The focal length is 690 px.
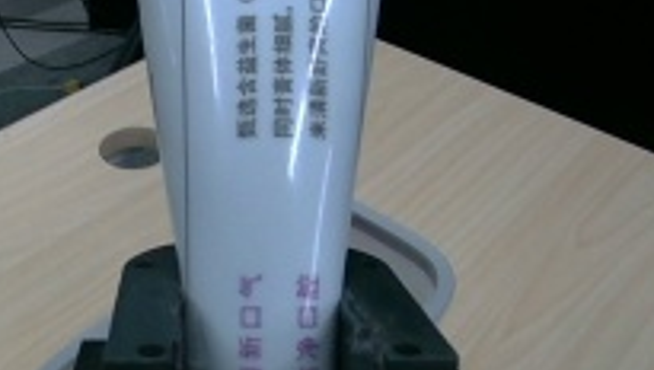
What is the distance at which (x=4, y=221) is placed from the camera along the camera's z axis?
0.399m

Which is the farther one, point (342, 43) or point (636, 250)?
point (636, 250)

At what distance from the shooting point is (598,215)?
47.4 centimetres

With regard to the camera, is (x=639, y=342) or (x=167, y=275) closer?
(x=167, y=275)

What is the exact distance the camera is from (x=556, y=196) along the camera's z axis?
484 millimetres

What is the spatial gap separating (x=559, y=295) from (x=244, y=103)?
364mm

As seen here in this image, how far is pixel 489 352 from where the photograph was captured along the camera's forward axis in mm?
375

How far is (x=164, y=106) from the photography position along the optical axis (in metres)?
0.086

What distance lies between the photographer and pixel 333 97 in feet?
0.290

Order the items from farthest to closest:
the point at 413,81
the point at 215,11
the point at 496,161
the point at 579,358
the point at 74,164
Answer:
the point at 413,81 → the point at 496,161 → the point at 74,164 → the point at 579,358 → the point at 215,11

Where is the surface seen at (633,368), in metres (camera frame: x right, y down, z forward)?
(0.155, 0.095, 0.382)

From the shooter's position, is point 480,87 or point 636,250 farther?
point 480,87

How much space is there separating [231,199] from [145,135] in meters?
0.428

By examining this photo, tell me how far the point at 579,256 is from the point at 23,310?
32.4cm

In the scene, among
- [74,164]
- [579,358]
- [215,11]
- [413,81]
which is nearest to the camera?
[215,11]

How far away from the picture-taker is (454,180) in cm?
48.4

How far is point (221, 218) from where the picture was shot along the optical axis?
0.087 meters

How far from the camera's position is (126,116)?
0.503m

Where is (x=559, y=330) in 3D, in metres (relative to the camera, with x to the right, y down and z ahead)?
(0.123, 0.079, 0.394)

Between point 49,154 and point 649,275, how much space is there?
0.382m

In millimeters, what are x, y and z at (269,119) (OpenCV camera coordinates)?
(-7, -8, 87)

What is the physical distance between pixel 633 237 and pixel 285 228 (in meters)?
0.420

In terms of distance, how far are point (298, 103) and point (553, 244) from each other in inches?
15.29
